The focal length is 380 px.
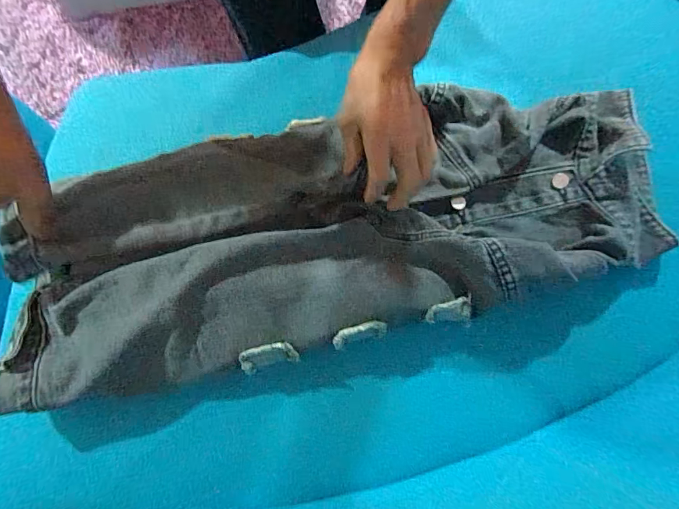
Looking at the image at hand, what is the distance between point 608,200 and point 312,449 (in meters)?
0.418

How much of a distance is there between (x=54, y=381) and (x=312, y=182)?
32.0cm

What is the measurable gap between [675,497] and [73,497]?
0.608m

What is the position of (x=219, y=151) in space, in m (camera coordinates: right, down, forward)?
(-0.128, -0.109, 0.417)

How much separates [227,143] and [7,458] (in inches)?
17.11

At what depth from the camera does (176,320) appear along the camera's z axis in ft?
1.182

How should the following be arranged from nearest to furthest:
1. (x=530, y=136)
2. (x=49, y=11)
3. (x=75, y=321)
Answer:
1. (x=75, y=321)
2. (x=530, y=136)
3. (x=49, y=11)

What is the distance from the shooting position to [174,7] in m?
1.042

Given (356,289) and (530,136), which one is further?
(530,136)

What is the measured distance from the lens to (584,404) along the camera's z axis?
1.423 feet

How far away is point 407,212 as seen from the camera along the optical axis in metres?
0.405

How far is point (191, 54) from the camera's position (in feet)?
3.383

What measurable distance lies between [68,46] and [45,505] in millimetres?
1091

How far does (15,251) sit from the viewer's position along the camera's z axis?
0.393m

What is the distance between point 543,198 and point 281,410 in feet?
1.231

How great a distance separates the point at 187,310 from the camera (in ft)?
1.188

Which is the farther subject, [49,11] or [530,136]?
[49,11]

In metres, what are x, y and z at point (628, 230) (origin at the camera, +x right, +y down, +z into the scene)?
(0.302, -0.024, 0.412)

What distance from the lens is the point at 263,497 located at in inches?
15.92

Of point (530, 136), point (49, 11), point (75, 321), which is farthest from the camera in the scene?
point (49, 11)

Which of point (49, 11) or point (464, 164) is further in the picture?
point (49, 11)

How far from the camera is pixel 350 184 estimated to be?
40.8cm

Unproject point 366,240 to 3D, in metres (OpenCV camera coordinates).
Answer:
(0.027, -0.013, 0.399)
